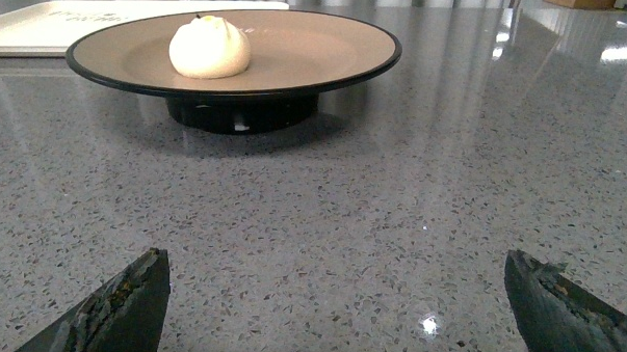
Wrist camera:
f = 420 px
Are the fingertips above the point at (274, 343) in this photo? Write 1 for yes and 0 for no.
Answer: 1
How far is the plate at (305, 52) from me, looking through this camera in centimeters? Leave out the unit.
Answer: 34.7
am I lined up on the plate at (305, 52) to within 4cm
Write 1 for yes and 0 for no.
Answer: 1
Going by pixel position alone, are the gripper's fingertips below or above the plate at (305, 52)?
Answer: below
